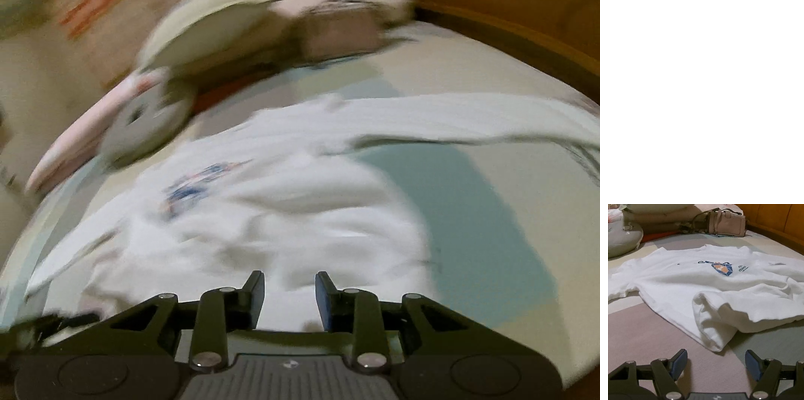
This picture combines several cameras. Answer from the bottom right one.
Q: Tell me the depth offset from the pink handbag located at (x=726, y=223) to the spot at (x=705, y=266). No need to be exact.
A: roughly -42 cm
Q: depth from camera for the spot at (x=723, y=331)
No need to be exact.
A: roughly 18 cm
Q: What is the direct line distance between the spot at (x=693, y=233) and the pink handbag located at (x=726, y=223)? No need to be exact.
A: roughly 18 cm
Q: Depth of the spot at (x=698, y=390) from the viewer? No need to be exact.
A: roughly 14 cm
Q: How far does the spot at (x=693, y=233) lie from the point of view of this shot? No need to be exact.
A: roughly 71 cm
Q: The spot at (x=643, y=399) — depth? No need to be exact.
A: roughly 5 cm
